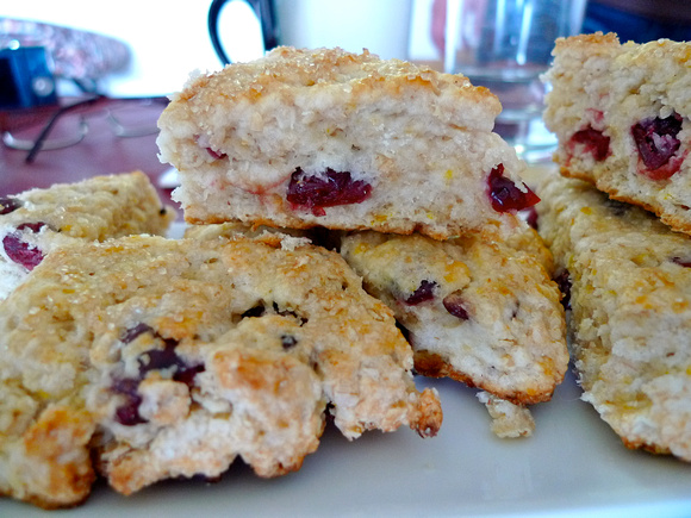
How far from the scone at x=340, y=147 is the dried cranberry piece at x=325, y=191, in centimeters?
1.0 centimeters
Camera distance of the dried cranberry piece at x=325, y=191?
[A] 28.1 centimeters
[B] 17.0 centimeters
B
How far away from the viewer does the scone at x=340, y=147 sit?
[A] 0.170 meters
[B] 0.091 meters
A
